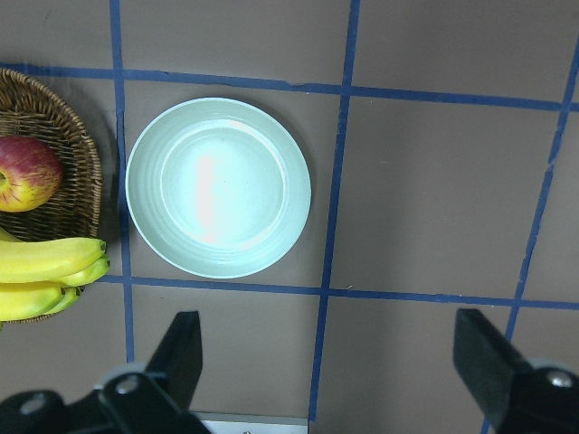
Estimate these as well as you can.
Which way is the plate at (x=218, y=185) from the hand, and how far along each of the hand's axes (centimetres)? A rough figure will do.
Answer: Estimate: 11 centimetres to the left, 1 centimetre up and 31 centimetres forward.
